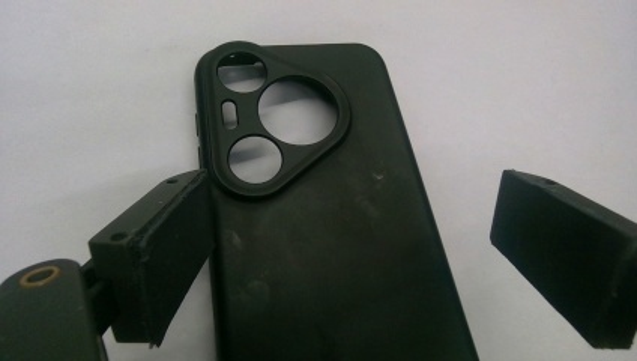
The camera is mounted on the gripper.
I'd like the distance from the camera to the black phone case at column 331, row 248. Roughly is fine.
105 millimeters
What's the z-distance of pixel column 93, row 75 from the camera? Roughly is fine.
124 millimeters
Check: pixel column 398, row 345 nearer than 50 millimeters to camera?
no
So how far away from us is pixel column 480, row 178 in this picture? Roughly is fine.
136 millimeters
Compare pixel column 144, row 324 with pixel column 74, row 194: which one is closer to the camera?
pixel column 144, row 324
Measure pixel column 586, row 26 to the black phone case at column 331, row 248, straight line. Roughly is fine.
202 millimeters
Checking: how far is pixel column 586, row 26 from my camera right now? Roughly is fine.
185 millimeters
